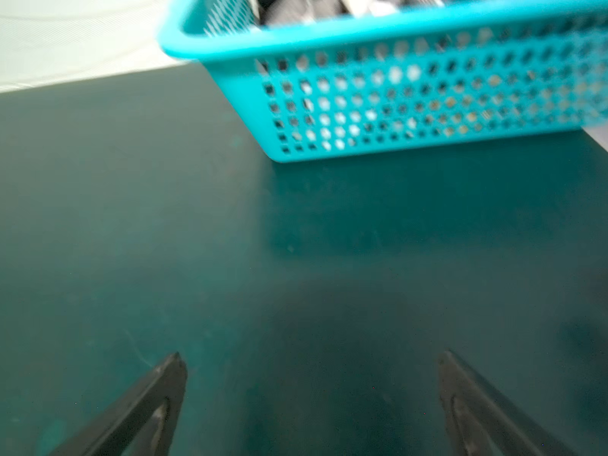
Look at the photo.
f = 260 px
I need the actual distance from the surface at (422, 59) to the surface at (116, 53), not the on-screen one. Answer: 42.1 cm
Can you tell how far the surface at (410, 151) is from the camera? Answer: 22.5 cm
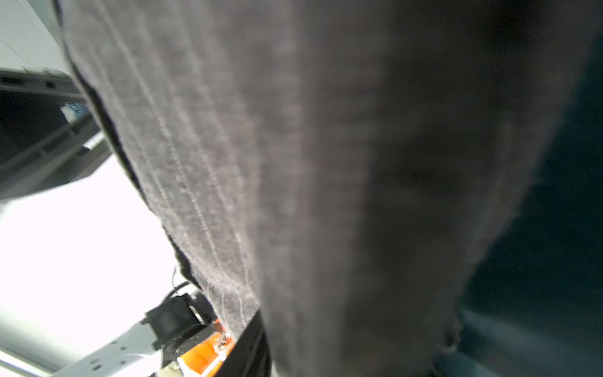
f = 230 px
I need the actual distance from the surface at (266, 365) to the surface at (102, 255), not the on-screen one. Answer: 78.3 cm
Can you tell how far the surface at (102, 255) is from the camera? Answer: 65.8 cm
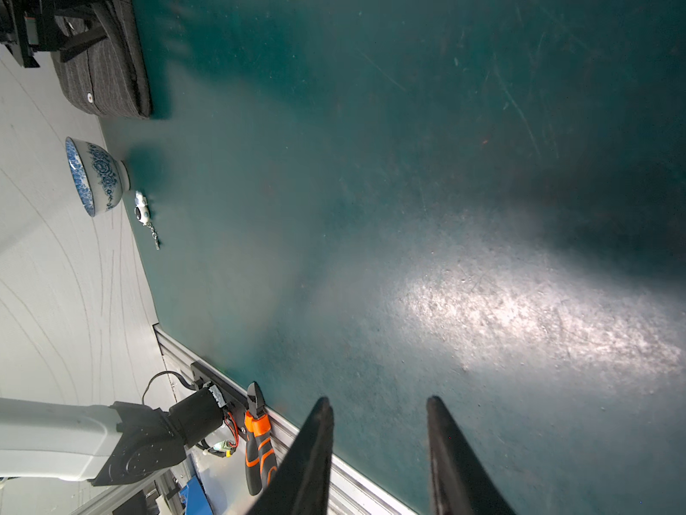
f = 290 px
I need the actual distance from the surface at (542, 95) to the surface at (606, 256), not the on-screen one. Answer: 6.8 cm
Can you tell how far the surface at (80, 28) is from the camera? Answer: 34.9 cm
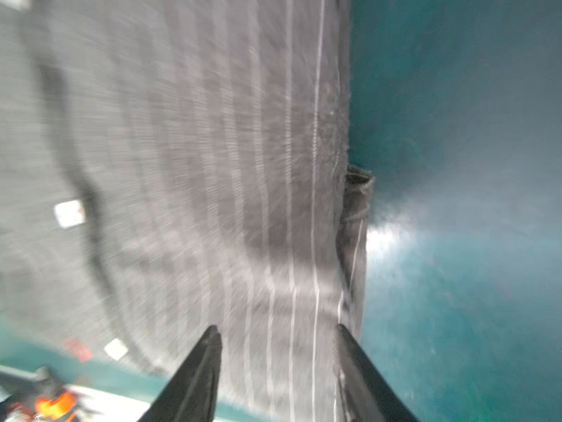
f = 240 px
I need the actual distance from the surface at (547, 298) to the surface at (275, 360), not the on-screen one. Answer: 14.3 cm
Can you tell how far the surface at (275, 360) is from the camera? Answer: 14.0 cm
